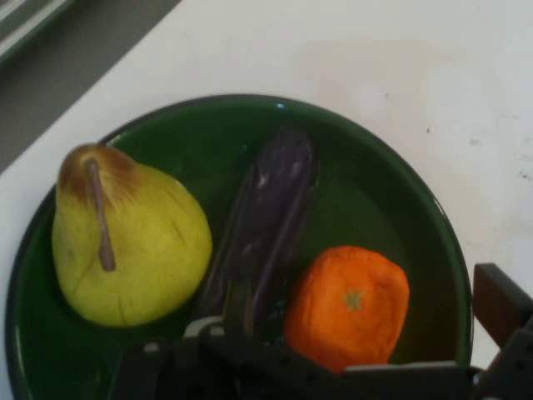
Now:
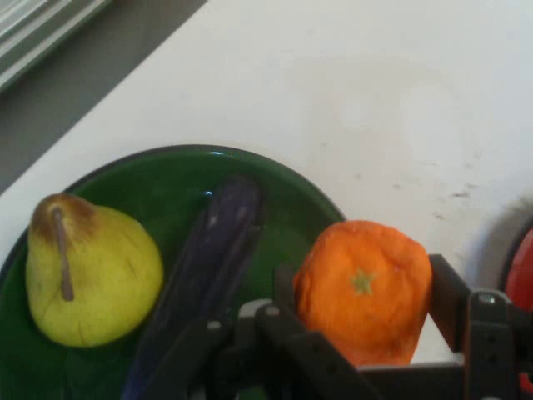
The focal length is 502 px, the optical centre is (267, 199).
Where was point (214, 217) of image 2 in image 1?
[265, 175]
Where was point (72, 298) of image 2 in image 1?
[112, 267]
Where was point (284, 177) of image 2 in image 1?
[343, 128]
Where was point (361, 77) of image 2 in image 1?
[421, 16]
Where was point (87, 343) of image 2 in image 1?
[129, 322]
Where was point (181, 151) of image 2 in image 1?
[224, 99]
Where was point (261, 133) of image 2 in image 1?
[309, 81]
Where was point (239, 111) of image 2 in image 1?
[283, 56]
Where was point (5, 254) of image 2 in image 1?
[26, 222]
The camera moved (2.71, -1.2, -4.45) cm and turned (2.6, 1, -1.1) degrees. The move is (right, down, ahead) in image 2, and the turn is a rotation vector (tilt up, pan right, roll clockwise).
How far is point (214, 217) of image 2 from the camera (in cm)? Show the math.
In image 1: (265, 175)
Lens distortion: small
Corrected for the turn = (265, 175) rotated by (-2.6, -1, 1.1) degrees = (256, 198)
Disparity in x = 256 − 214 = 42 px
Pixels from centre = 256 − 267 = -11 px
Depth = (focal length × move right − pixels from centre × move ahead) ÷ disparity = (502 × 2.71 − (-11) × (-4.45)) ÷ 42 = (1360.42 − 48.95) ÷ 42 = 1311.47 ÷ 42 = 31.2 cm
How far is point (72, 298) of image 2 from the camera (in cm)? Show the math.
In image 1: (112, 267)
Lens distortion: small
Corrected for the turn = (112, 267) rotated by (-2.6, -1, 1.1) degrees = (100, 288)
Disparity in x = 100 − 72 = 28 px
Pixels from centre = 100 − 267 = -167 px
Depth = (focal length × move right − pixels from centre × move ahead) ÷ disparity = (502 × 2.71 − (-167) × (-4.45)) ÷ 28 = (1360.42 − 743.15) ÷ 28 = 617.27 ÷ 28 = 22.0 cm
